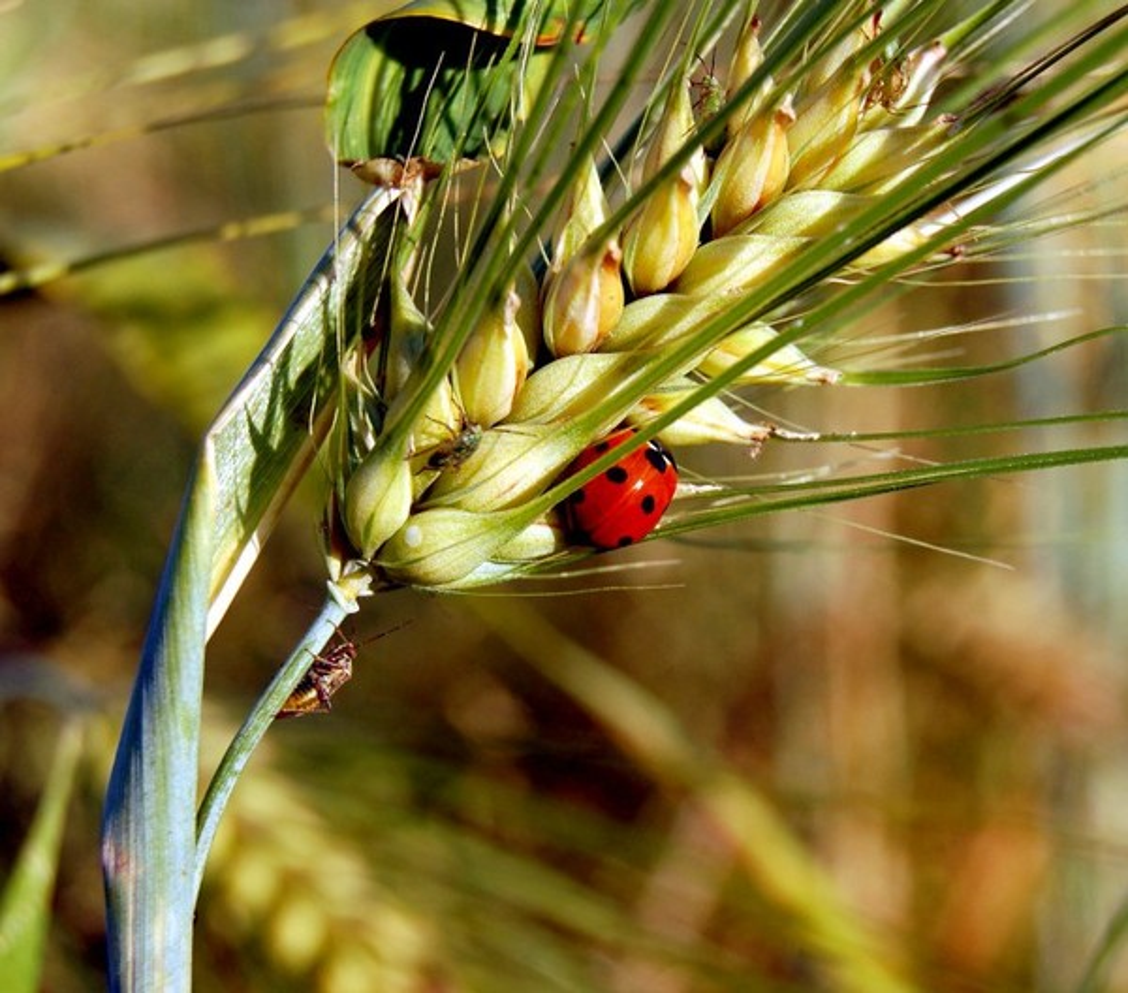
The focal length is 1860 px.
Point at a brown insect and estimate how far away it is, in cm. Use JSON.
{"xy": [324, 677], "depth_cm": 9.5}
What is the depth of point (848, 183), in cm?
9.2
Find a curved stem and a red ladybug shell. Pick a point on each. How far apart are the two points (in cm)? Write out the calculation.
Curved stem: at (266, 713), depth ~ 8.1 cm
Red ladybug shell: at (621, 493), depth ~ 9.1 cm
Offset in the image plane ~ 1.9 cm
Depth offset = 9.1 - 8.1 = 1.0 cm
Distance = sqrt(offset in the image plane**2 + depth offset**2) = sqrt(1.9**2 + 1.0**2) = 2.1 cm
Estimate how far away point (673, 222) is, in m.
0.088
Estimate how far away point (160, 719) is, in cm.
8.2
